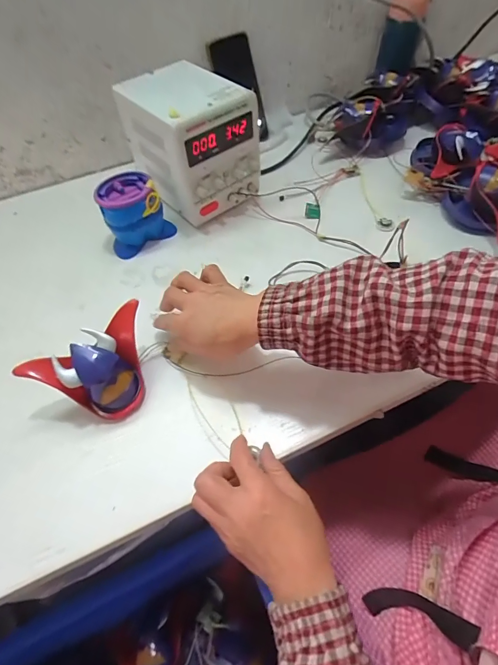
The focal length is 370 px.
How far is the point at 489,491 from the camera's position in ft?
1.57

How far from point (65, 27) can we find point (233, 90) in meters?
0.25

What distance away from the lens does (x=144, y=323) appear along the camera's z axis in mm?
469

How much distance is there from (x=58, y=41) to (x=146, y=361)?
473mm

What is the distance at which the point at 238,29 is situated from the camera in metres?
0.60

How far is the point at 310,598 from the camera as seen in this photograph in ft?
0.88

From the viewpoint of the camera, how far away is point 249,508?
0.29m

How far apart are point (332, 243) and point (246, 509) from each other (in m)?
0.37

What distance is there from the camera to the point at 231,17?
1.916 ft

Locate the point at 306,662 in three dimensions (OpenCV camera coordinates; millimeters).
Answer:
(39, 220, 250)

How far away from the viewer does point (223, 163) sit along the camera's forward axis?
515 mm

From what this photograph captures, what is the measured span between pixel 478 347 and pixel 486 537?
230 mm

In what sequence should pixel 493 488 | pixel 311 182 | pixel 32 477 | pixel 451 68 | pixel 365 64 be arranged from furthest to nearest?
1. pixel 365 64
2. pixel 451 68
3. pixel 311 182
4. pixel 493 488
5. pixel 32 477

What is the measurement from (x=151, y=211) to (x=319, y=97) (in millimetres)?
468

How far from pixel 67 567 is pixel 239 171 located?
506 millimetres

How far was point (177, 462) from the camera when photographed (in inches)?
14.60

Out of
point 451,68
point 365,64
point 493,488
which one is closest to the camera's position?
point 493,488

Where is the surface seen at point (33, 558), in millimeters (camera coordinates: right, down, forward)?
(-187, 196, 325)

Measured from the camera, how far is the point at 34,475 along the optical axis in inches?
14.61

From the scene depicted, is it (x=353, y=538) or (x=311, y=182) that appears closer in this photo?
(x=353, y=538)

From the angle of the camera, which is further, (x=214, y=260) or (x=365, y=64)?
(x=365, y=64)

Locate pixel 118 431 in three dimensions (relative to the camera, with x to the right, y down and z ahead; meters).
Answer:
(-0.135, 0.103, 0.388)

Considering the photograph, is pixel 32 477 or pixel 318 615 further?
pixel 32 477
